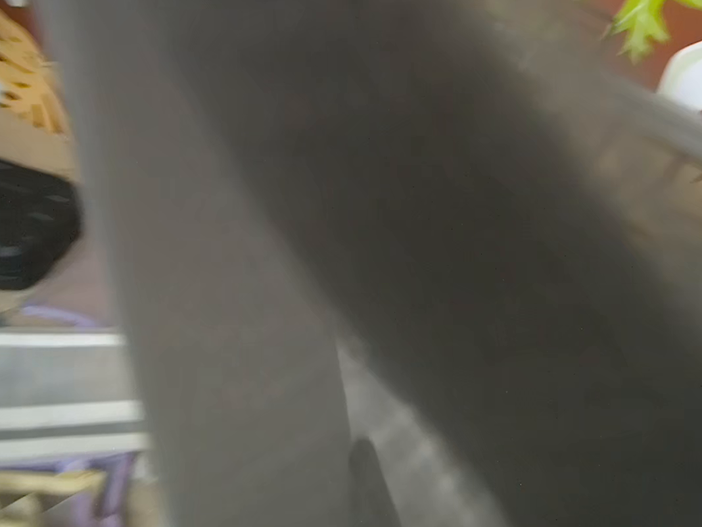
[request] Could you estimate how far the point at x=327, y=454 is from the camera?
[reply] About 3.6 inches.
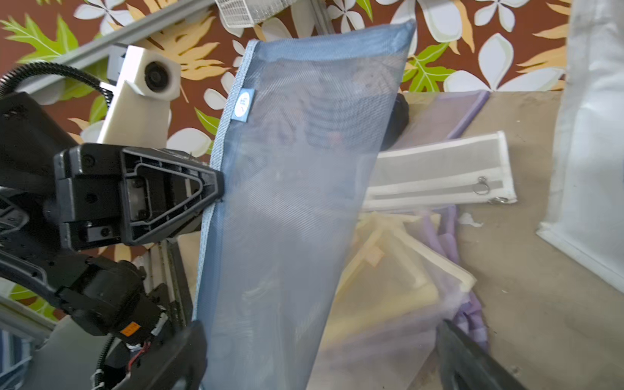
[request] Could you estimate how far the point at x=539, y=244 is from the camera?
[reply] About 11.0 inches.
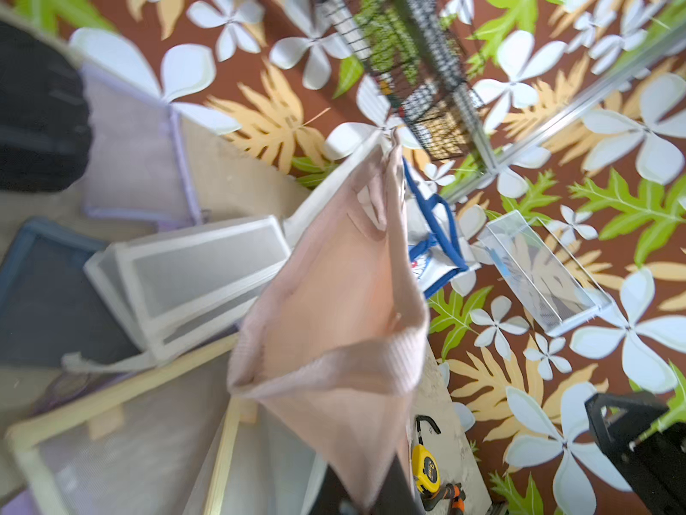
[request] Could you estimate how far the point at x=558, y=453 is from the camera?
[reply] About 24.1 inches.
